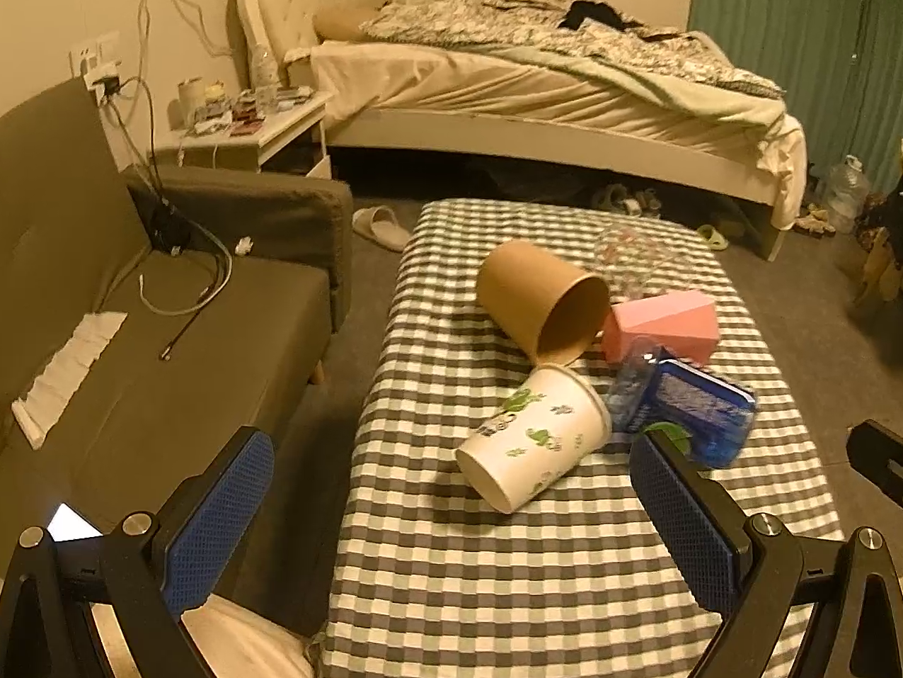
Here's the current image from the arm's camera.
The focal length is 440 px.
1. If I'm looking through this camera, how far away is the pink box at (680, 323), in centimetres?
Approximately 32.4 cm.
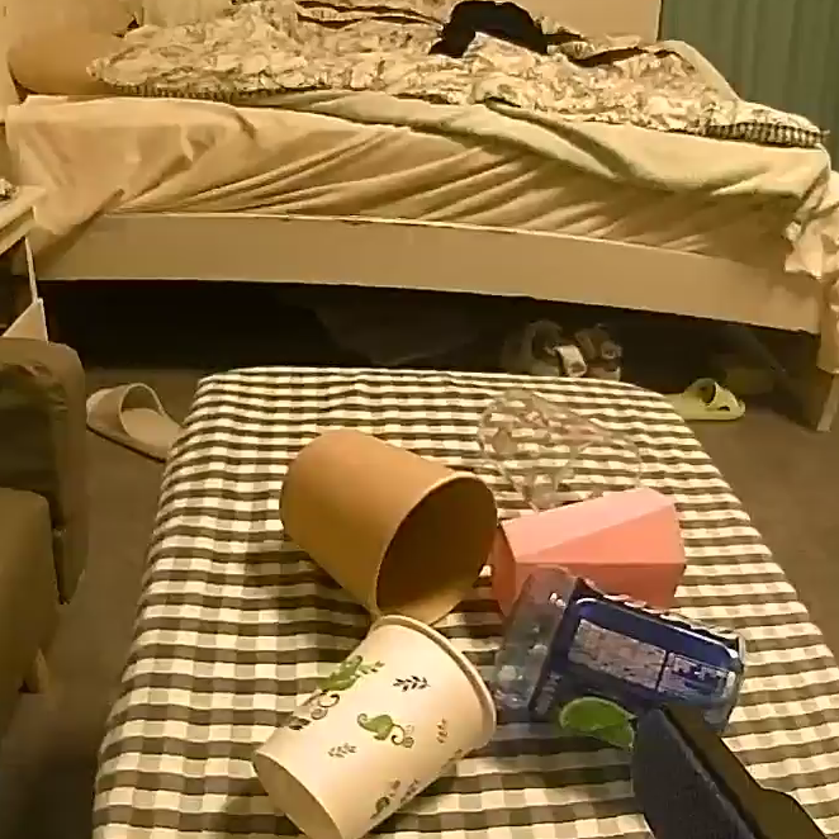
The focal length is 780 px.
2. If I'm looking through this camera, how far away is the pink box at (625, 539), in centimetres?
Approximately 37.7 cm.
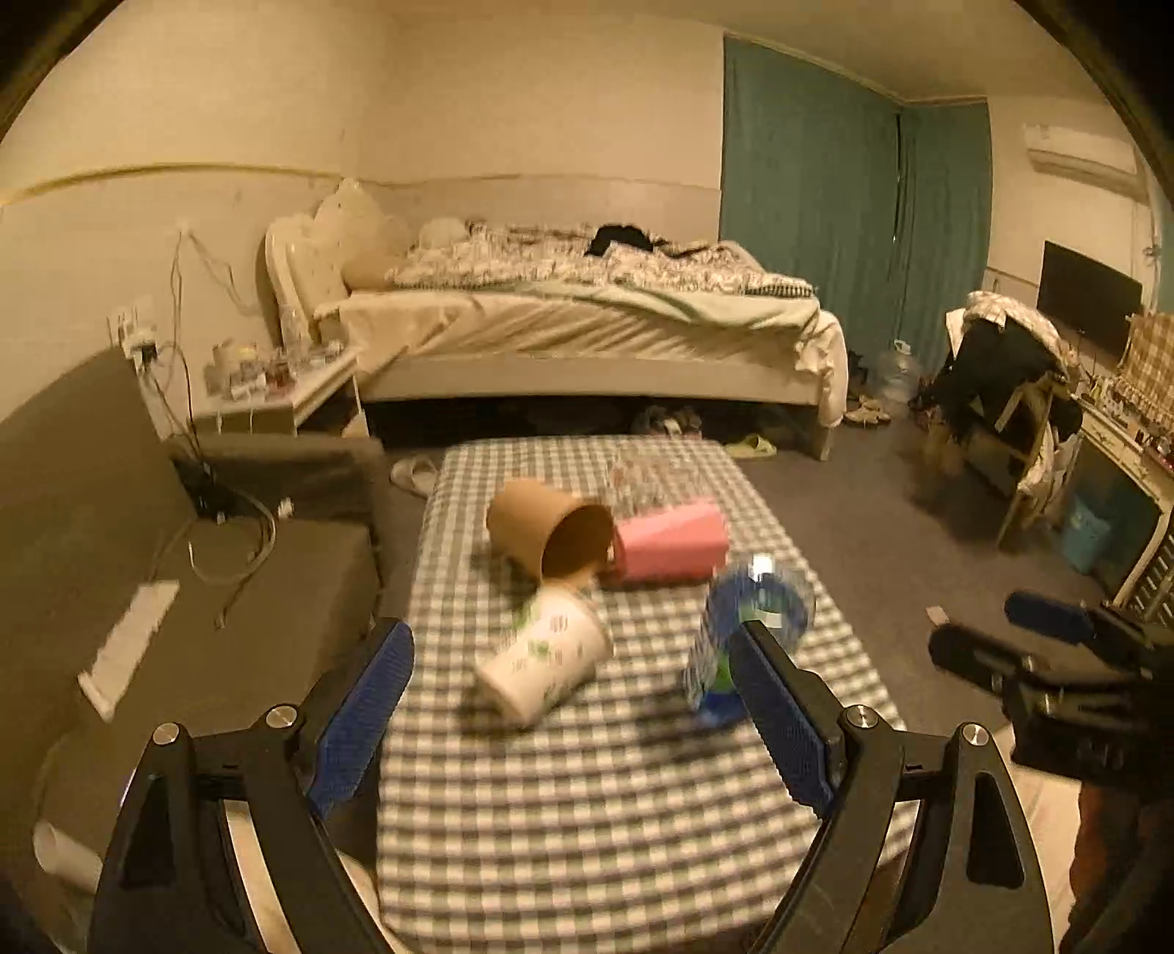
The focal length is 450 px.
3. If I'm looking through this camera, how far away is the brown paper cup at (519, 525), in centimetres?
Approximately 37.1 cm.
